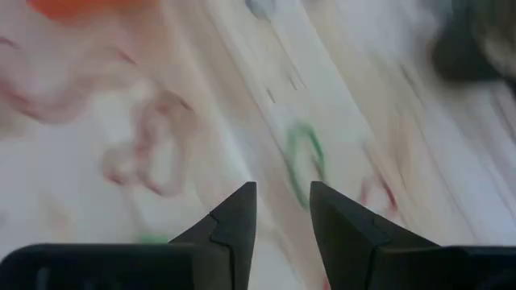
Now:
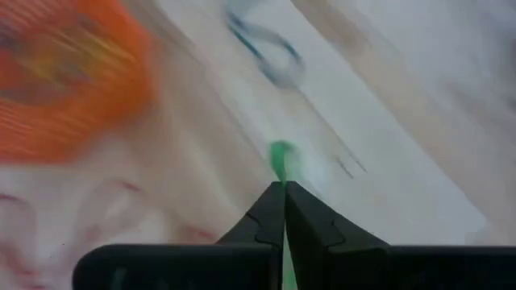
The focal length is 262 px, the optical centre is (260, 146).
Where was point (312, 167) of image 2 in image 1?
[266, 73]
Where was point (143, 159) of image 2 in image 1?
[132, 37]
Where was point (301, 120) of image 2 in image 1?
[264, 39]
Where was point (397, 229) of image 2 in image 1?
[317, 123]
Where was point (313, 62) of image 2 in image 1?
[279, 0]
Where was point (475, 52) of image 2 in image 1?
[387, 25]
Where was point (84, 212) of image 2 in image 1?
[73, 66]
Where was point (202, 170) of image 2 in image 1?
[182, 56]
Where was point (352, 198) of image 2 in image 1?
[291, 99]
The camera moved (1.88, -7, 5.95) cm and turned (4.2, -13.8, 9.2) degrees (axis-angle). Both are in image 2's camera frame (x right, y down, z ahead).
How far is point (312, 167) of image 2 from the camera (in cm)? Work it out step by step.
Match in image 1: (266, 73)
Lens distortion: small
With the camera's turn undone = (266, 73) rotated by (-4.2, 13.8, -9.2) degrees = (319, 86)
Parallax in y = 86 - 167 = -81 px
Pixels from centre = 86 - 146 = -60 px
Depth = (focal length * move down - pixels from centre * move ahead) / parallax = (262 * (-7) - (-60) * 5.95) / (-81) = (-1834 - (-357)) / (-81) = -1477 / (-81) = 18.2 cm
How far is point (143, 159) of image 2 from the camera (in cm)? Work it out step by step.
Match in image 1: (132, 37)
Lens distortion: small
With the camera's turn undone = (132, 37) rotated by (-4.2, 13.8, -9.2) degrees = (193, 82)
Parallax in y = 82 - 159 = -77 px
Pixels from centre = 82 - 146 = -64 px
Depth = (focal length * move down - pixels from centre * move ahead) / parallax = (262 * (-7) - (-64) * 5.95) / (-77) = (-1834 - (-380.8)) / (-77) = -1453.2 / (-77) = 18.9 cm
